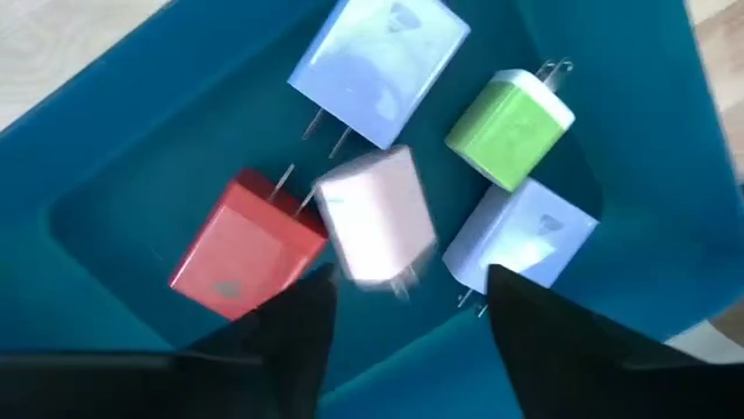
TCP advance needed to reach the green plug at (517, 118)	5.7 centimetres
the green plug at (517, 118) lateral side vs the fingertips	Right
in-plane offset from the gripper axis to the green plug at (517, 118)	Right 4.7 centimetres, up 4.0 centimetres
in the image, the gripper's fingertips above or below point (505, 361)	Above
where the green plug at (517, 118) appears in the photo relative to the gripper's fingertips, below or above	Above
